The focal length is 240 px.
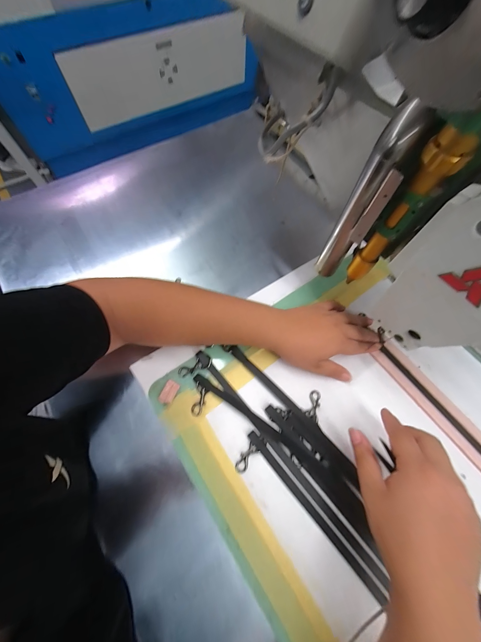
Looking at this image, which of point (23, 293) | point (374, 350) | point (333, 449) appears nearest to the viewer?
point (23, 293)

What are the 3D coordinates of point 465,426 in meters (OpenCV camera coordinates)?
(0.310, 0.146, 0.333)

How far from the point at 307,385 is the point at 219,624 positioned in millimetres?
281

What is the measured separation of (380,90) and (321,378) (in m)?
0.334

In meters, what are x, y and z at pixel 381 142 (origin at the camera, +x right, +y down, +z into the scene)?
(0.126, -0.159, 0.214)

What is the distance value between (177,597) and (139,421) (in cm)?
19.6

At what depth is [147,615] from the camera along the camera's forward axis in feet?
0.865

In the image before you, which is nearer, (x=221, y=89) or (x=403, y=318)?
(x=403, y=318)

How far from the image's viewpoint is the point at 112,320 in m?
0.298

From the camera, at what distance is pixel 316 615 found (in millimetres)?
252

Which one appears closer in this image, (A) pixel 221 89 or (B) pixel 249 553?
(B) pixel 249 553

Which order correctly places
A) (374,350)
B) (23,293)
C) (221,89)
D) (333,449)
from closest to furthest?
(23,293), (333,449), (374,350), (221,89)

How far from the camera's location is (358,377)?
1.211 feet

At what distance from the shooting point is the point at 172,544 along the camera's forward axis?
285 millimetres

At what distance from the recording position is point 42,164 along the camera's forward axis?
1.414 m

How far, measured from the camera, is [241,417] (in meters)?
0.335

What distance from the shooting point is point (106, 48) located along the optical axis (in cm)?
110.9

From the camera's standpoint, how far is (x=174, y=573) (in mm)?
278

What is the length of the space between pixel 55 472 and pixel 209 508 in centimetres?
17.8

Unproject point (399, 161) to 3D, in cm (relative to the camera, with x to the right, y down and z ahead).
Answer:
(14.2, -14.3, 21.6)

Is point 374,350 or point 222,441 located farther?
point 374,350

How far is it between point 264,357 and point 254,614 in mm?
287

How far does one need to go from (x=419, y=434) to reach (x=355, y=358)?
0.127 meters
